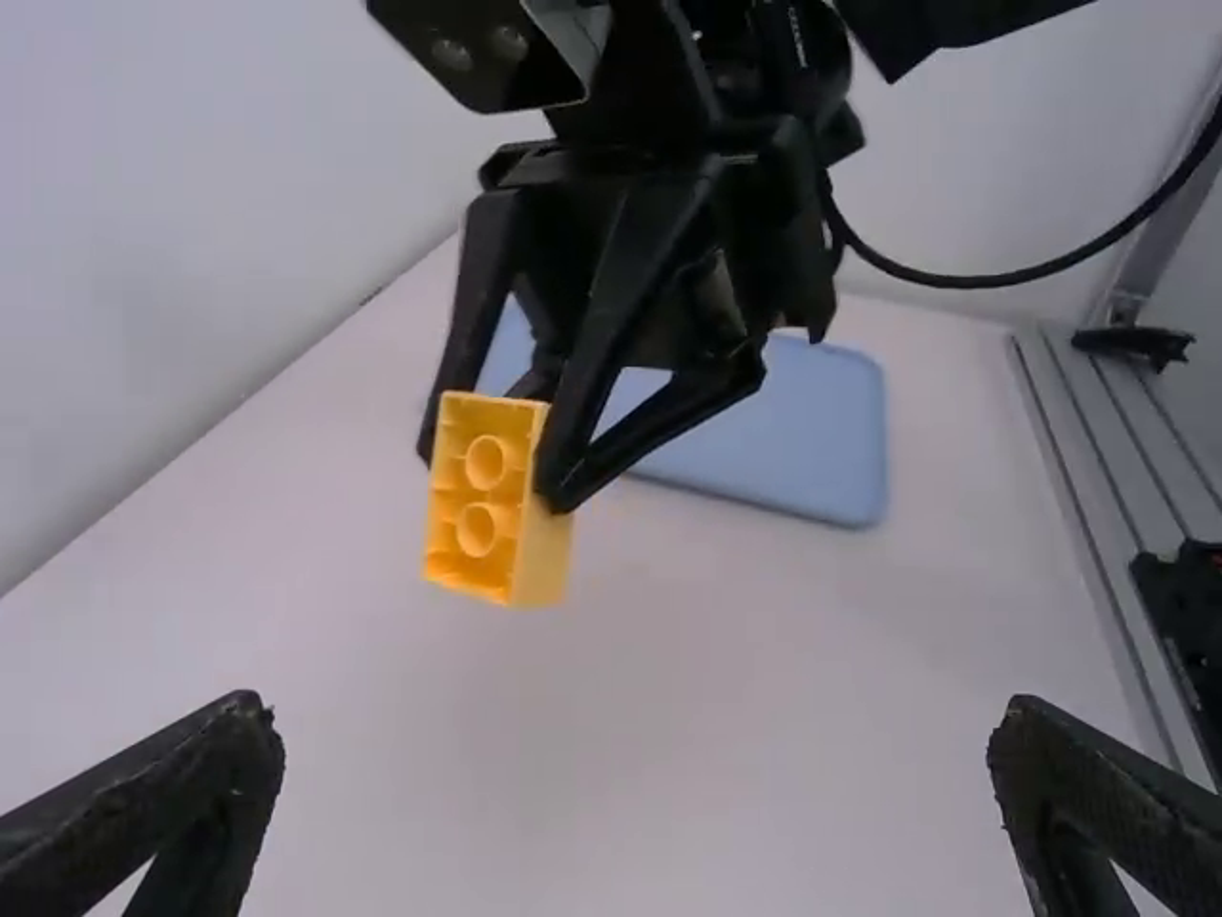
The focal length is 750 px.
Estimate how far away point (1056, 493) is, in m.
0.62
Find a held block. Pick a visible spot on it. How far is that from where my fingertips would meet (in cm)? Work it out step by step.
Where the fingertips would meet: pixel (631, 736), depth ≈ 9.5 cm
Held block: pixel (495, 503), depth ≈ 17.6 cm
Ahead = object depth - fingertip depth = 17.6 - 9.5 = 8.1 cm
Right of the fingertips ≈ -3.2 cm
Down from the fingertips ≈ -2.6 cm
Total distance = √(ahead² + right² + down²) = √(8.1² + (-3.2)² + (-2.6)²) = 9.1 cm
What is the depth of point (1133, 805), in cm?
6.9
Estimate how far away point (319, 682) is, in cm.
41.2
